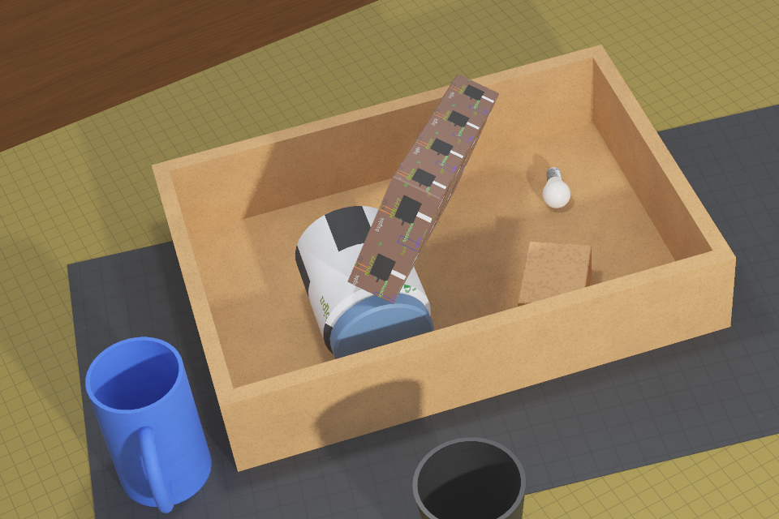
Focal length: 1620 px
* **viewer distance to the box located at (422, 189) (millimetres):** 1089
* **sensor-to-bulb located at (556, 189) distance (millimetres):** 1291
* **distance camera to the jar located at (347, 303) (millimetres):** 1157
* **the mug located at (152, 430) range from camera (millimetres):** 1080
* **range to point (293, 207) (millimetres):** 1338
* **distance camera to point (238, 395) (millimetres):** 1110
* **proximity winner point (114, 414) vs point (233, 295):** point (114, 414)
